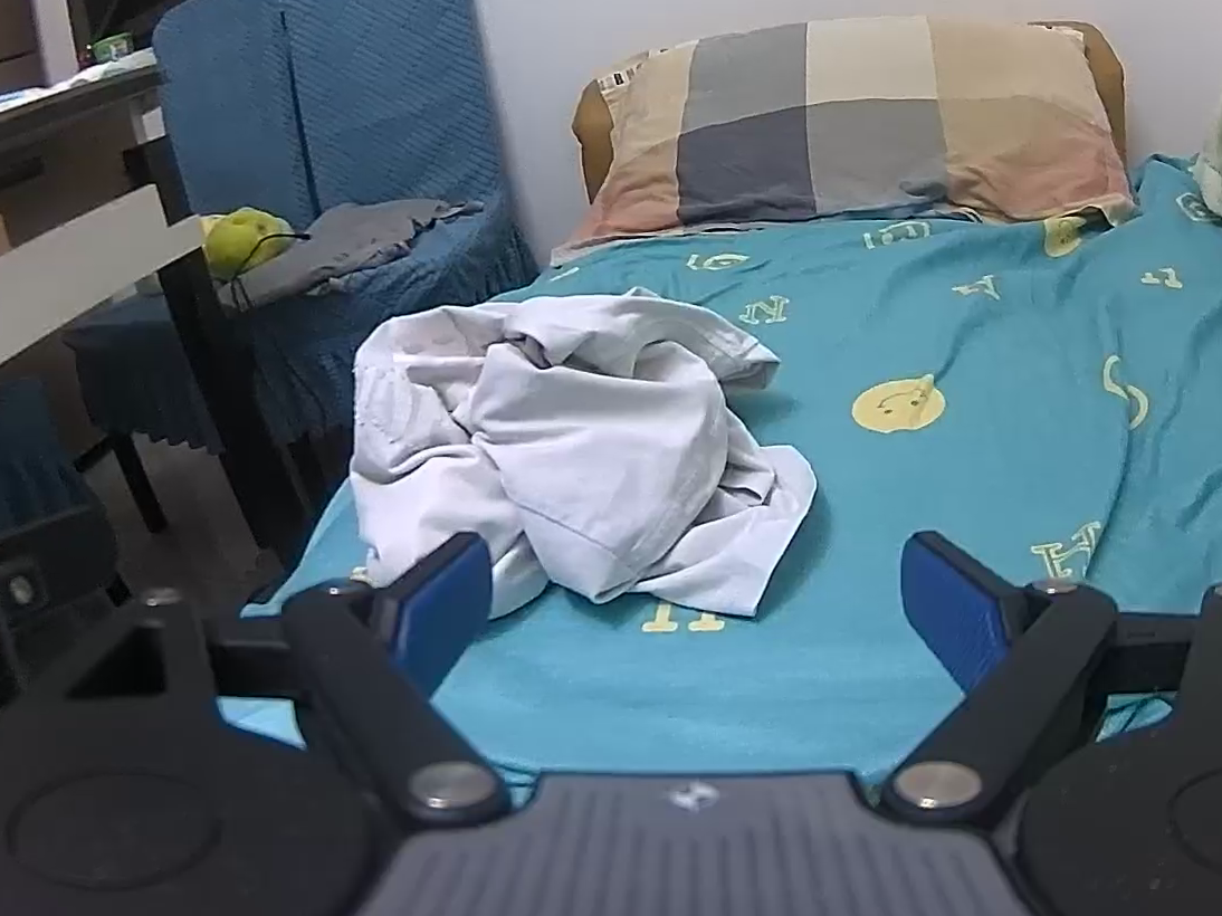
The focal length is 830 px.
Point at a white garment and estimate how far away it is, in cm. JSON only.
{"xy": [569, 429], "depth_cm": 43.0}
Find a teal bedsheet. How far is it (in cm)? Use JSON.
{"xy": [1096, 404], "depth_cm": 53.1}
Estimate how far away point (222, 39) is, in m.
1.286
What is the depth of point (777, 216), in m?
0.972
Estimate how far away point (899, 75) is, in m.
1.033
